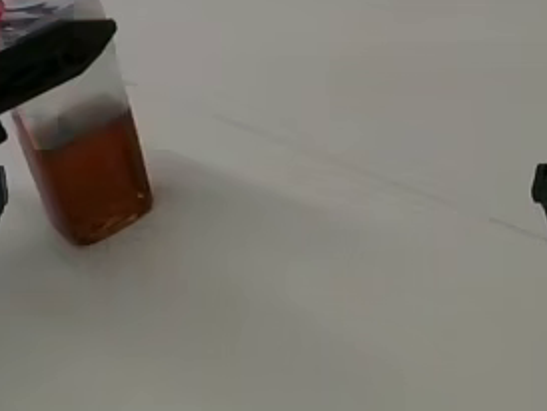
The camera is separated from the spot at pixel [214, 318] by 36.4 centimetres.
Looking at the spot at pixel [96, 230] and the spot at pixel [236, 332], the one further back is the spot at pixel [96, 230].
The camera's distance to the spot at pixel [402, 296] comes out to 35.6 centimetres.
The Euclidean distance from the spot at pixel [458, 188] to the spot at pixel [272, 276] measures 10.7 centimetres.
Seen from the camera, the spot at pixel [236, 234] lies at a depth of 40.9 centimetres.
